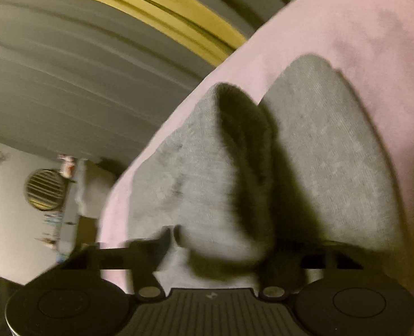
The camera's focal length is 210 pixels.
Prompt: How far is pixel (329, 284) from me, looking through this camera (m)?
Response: 0.051 meters

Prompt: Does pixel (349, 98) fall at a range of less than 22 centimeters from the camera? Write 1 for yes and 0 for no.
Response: 1

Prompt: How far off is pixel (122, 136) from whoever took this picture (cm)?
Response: 147.7 centimeters

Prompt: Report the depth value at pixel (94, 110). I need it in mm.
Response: 1238 millimeters

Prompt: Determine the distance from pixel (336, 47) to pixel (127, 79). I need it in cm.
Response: 117.3 centimeters

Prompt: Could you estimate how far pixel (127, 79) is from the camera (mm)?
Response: 1084 millimeters

